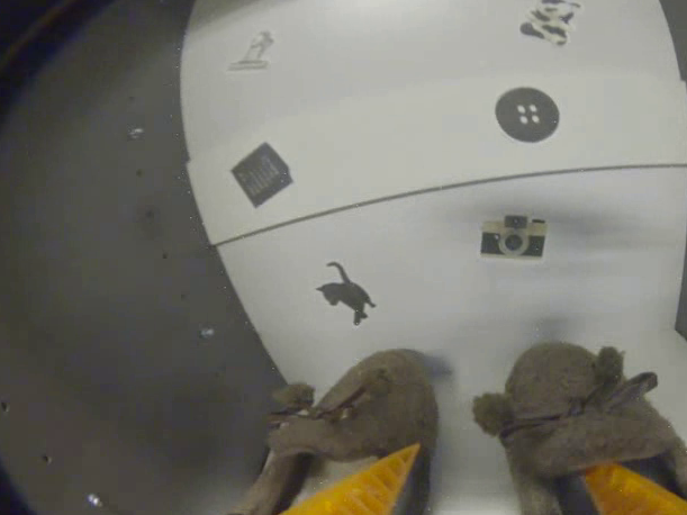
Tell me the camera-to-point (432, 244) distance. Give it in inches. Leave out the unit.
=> 8.8
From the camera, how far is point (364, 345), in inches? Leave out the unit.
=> 10.4
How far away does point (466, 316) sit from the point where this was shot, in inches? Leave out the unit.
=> 9.2
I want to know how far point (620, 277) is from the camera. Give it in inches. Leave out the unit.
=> 7.8
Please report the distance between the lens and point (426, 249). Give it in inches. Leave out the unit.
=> 8.8
